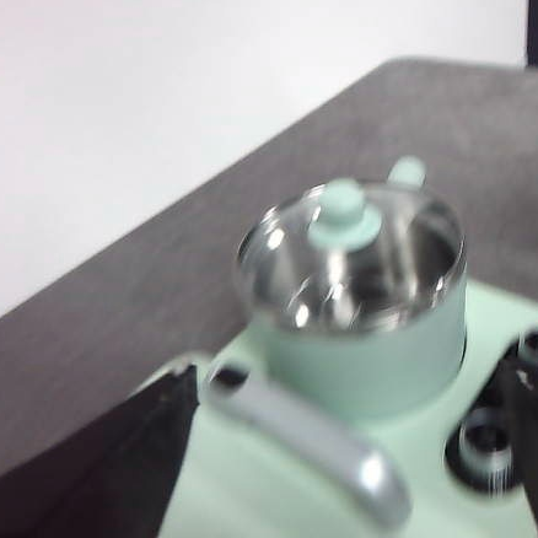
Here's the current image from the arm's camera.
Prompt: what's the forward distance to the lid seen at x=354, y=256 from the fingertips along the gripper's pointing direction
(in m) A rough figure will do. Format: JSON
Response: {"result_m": 0.25}

